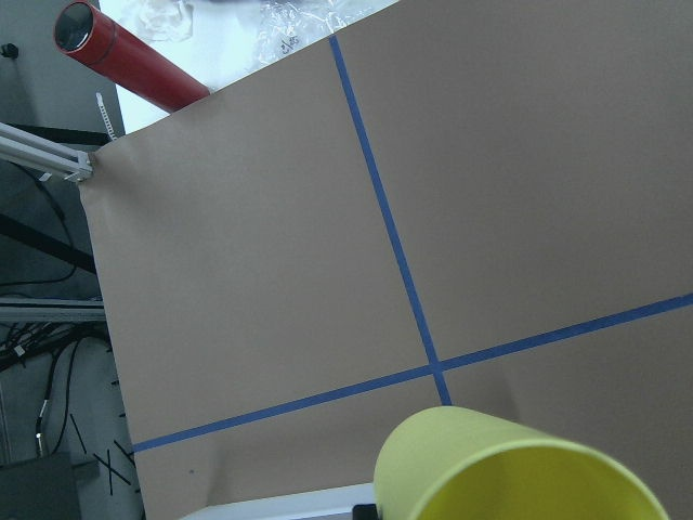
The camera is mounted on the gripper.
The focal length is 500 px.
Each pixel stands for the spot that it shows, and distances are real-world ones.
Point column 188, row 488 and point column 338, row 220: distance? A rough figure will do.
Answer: 362 mm
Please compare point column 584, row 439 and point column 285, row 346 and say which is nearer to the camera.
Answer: point column 584, row 439
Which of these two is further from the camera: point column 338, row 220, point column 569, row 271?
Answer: point column 338, row 220
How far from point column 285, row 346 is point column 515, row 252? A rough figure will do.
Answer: 269 mm
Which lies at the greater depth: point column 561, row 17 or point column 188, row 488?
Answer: point column 188, row 488
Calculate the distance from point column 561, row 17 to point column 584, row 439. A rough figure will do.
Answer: 412 mm
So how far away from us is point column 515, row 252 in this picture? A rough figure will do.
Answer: 499 mm
